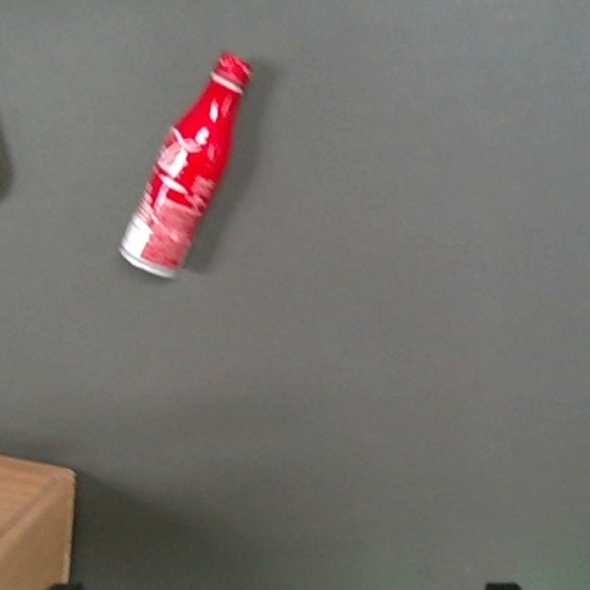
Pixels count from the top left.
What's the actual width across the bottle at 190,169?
5.1 cm

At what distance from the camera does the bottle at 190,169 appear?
54.0 cm

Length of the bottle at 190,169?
18.6 cm

